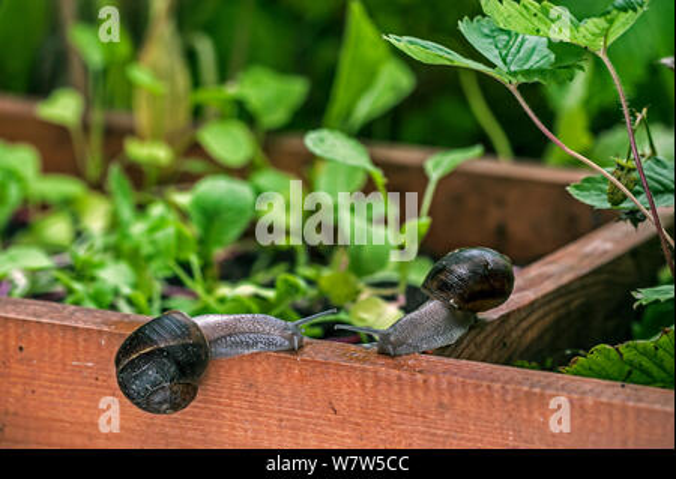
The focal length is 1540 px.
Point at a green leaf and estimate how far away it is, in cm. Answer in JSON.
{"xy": [437, 54], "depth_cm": 45.2}
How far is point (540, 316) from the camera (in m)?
0.517
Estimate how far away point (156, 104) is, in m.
0.737
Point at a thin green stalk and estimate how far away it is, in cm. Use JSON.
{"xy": [96, 131], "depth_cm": 76.0}
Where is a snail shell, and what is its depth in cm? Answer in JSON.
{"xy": [162, 364], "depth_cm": 46.4}
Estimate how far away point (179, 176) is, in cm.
74.7
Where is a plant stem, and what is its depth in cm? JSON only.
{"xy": [485, 114], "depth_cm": 78.9}
